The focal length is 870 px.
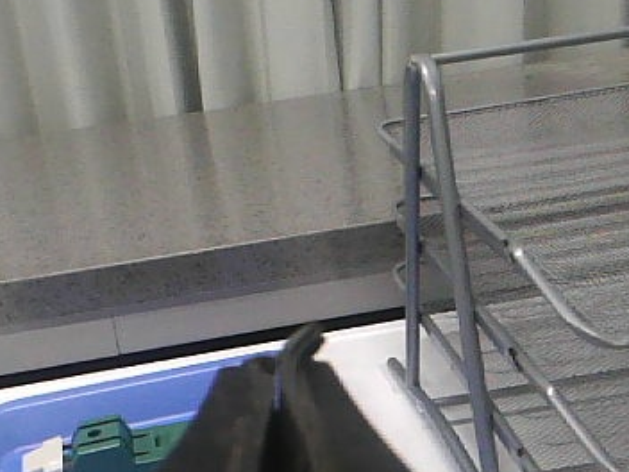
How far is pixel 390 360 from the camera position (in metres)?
0.703

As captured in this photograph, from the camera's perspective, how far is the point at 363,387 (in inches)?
26.96

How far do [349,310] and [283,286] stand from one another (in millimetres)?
67

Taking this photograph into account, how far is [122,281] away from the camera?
2.402 feet

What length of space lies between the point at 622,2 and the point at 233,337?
34.32 inches

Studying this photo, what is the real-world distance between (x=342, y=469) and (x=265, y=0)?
119.8 centimetres

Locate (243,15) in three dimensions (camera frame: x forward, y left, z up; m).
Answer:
(1.263, 0.103, 0.320)

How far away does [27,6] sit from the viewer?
1.211 m

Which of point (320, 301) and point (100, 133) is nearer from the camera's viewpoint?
point (320, 301)

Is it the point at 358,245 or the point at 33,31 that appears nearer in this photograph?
the point at 358,245

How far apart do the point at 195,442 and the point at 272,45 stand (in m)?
1.198

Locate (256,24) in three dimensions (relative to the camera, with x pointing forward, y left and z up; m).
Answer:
(1.256, 0.084, 0.306)

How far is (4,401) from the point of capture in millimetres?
652

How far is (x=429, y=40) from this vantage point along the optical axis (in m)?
1.321

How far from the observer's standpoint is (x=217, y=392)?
11.0 centimetres

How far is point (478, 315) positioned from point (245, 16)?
2.884ft

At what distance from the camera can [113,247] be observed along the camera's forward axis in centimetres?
76.6

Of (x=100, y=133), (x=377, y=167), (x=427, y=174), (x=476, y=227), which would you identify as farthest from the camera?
(x=100, y=133)

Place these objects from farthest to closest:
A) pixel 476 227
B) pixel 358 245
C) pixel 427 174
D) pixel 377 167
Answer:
1. pixel 377 167
2. pixel 358 245
3. pixel 427 174
4. pixel 476 227

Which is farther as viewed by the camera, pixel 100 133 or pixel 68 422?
pixel 100 133

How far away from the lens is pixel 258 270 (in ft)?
2.470

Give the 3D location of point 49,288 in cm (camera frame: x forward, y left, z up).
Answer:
(72.1, 22.1, -4.4)

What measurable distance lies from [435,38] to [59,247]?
0.745 m
